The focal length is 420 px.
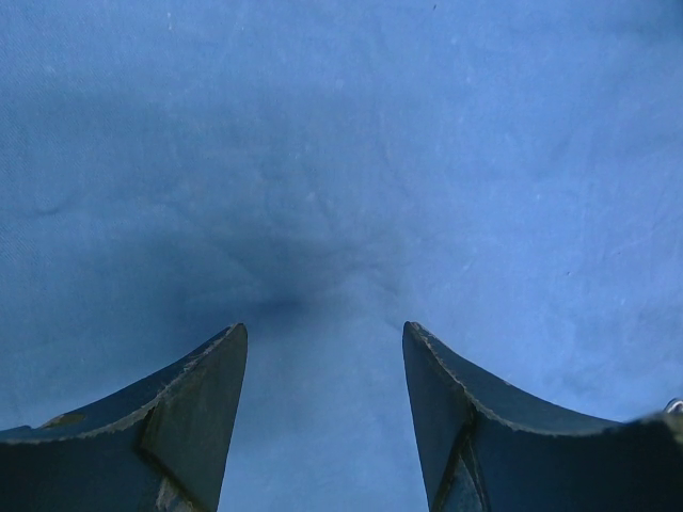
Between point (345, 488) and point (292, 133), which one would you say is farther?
point (345, 488)

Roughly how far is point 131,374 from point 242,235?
6.6 centimetres

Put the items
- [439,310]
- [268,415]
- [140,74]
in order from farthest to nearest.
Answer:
[439,310] > [268,415] > [140,74]

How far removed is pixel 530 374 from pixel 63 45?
0.881 feet

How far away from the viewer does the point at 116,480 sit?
6.2 cm

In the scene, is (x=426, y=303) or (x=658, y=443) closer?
(x=658, y=443)

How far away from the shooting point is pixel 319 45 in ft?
0.48

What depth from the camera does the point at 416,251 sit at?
0.19 meters

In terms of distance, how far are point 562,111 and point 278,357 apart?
0.18 m

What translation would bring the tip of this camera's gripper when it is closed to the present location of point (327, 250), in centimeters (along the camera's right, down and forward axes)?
(-0.1, -2.8, 2.3)

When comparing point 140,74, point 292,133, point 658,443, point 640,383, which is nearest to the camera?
point 658,443

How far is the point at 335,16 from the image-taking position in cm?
14.7

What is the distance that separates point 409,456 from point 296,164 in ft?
0.56

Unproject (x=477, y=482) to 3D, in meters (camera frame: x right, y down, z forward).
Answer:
(0.022, 0.039, 0.071)

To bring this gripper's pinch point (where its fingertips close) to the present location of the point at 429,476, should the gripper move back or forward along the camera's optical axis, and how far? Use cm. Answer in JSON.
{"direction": "back", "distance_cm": 3.8}

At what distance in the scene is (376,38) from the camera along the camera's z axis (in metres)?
0.16

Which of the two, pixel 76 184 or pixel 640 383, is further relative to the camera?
pixel 640 383

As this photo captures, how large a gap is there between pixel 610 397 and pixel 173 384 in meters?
0.33

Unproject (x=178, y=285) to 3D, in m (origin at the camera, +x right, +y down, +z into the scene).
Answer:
(-0.062, 0.009, 0.151)

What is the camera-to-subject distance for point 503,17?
17.9 cm

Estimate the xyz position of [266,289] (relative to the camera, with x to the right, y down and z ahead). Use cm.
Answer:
(-3.3, 1.2, 16.5)

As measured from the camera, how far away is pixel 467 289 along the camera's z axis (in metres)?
0.21

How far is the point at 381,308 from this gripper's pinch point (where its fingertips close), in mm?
50

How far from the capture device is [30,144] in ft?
0.40

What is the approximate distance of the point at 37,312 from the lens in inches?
5.29

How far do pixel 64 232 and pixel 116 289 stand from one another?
2.5 cm

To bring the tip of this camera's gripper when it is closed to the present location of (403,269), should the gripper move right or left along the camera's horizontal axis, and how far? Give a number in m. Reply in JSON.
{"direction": "right", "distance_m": 0.034}
